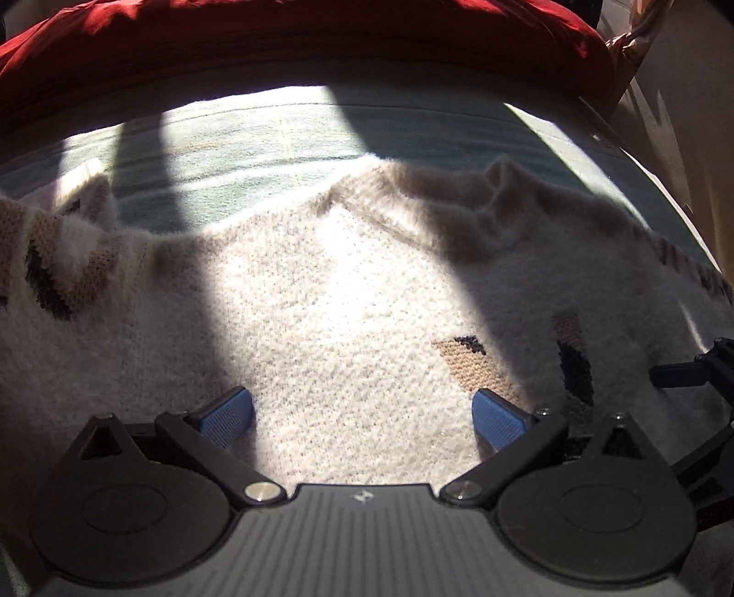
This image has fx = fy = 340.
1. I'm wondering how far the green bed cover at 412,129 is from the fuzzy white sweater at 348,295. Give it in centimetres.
21.7 cm.
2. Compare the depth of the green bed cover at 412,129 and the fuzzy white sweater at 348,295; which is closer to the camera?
The fuzzy white sweater.
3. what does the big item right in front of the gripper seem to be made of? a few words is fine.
soft, fuzzy knit fabric
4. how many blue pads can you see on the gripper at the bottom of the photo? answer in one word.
two
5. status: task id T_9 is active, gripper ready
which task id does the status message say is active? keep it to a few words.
task id T_9
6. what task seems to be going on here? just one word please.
folding
